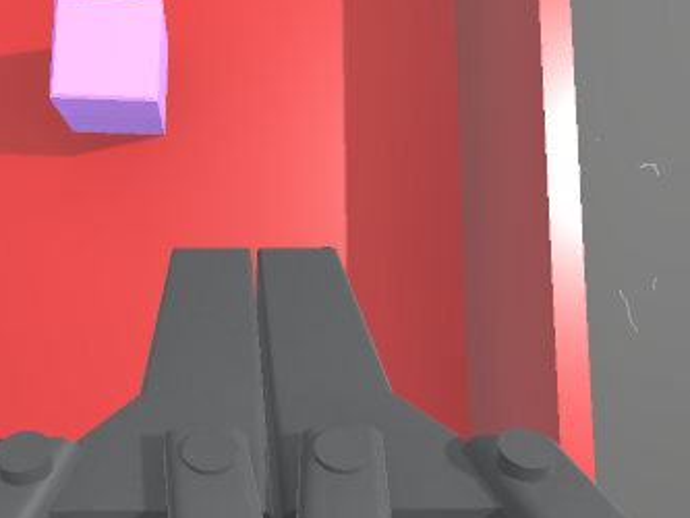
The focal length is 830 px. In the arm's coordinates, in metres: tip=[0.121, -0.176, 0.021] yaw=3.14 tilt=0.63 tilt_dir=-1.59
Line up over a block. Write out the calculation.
Block: at (110, 63)
Where the gripper would land, going straight down: (225, 311)
Error right in the picture ~ -0.027 m
Error up in the picture ~ 0.057 m
Picture right, in the arm's axes = (cos(yaw), sin(yaw)) = (cos(3.14), sin(3.14)) = (-1.000, 0.002)
Picture up, in the arm's axes = (-sin(yaw), cos(yaw)) = (-0.002, -1.000)
Move = error right * picture right + error up * picture up = -0.027 * (-1.000, 0.002) + 0.057 * (-0.002, -1.000) = (0.027, -0.057) m
Goal = tip + move = (0.121, -0.176) + (0.027, -0.057) = (0.148, -0.233) m
Length of the move = sqrt(0.027**2 + (-0.057)**2) = 0.063 m
Lined up before the move (within 0.02 m)? 0.063 >= 0.02, so no
